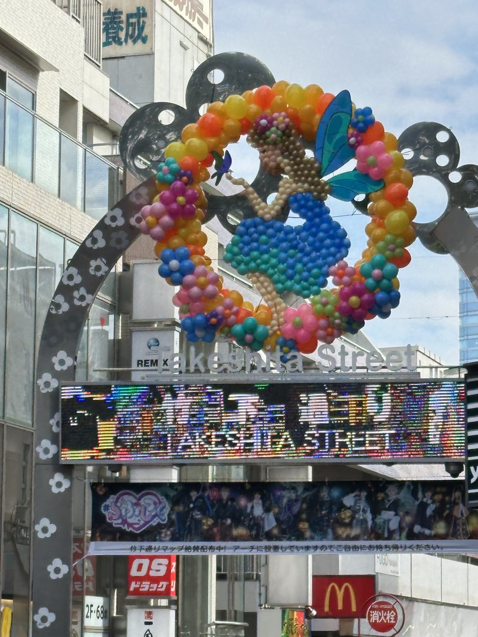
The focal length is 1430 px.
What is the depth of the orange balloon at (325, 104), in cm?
1748.4
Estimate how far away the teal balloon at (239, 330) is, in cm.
1751.6
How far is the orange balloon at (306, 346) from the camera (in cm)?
1748.4
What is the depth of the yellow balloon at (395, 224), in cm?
1723.4
